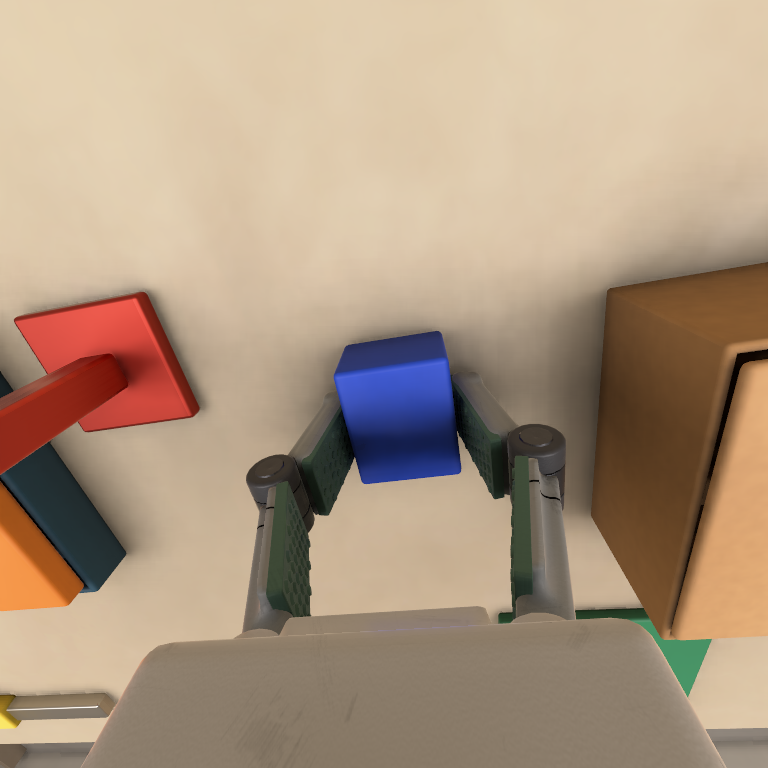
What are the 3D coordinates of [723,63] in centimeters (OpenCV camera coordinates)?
(9.9, -9.4, 11.0)

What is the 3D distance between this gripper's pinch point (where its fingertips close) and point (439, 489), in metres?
0.05

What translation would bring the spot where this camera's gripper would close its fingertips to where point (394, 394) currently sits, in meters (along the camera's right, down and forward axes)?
(-0.005, -0.010, -0.027)

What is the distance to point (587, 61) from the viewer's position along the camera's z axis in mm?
112

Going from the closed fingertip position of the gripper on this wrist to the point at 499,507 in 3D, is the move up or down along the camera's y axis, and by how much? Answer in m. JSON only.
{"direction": "down", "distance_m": 0.049}

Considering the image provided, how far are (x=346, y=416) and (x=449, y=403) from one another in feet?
0.12

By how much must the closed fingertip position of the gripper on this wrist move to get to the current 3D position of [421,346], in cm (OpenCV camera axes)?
(0.5, -2.8, -2.0)

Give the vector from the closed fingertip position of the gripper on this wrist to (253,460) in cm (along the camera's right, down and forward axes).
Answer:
(-7.3, 2.4, 2.8)

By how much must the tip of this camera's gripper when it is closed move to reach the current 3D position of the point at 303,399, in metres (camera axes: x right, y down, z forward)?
(-0.044, -0.007, 0.011)

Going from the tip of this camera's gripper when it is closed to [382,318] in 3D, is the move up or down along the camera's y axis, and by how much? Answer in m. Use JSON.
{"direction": "up", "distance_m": 0.040}

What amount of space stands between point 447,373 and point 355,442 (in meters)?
0.04

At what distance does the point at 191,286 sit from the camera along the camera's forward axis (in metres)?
0.15

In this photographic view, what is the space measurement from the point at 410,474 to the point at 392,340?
5.3 cm

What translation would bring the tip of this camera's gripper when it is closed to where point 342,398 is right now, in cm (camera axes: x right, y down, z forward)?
(-2.3, -0.9, -2.5)

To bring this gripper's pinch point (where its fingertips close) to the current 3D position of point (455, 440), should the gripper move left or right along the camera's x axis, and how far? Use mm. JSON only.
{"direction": "right", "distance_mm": 18}

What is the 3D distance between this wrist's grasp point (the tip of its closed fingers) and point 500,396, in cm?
4.3

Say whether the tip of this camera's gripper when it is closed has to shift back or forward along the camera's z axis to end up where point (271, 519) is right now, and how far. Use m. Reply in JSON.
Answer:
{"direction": "back", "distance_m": 0.057}

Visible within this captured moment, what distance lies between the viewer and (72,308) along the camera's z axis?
14.7 cm

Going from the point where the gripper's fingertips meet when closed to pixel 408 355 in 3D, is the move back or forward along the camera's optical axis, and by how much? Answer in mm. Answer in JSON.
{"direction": "back", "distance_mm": 26}

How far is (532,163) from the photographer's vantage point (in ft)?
0.41
